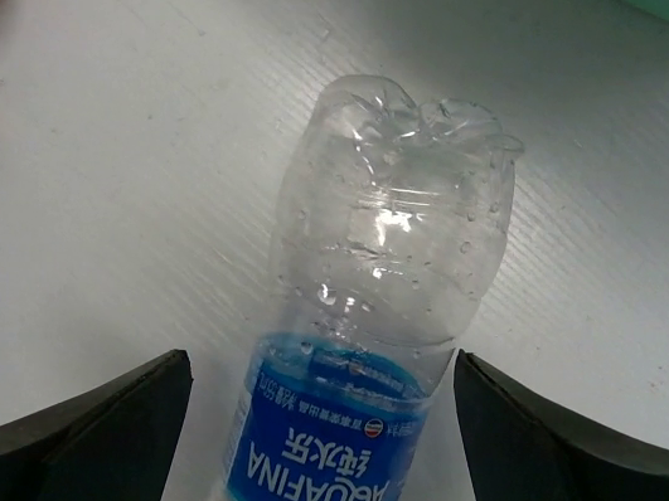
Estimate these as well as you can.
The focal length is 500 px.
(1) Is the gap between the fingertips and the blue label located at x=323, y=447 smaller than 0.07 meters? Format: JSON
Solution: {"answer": true}
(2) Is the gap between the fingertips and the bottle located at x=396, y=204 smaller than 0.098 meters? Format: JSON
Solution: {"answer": true}
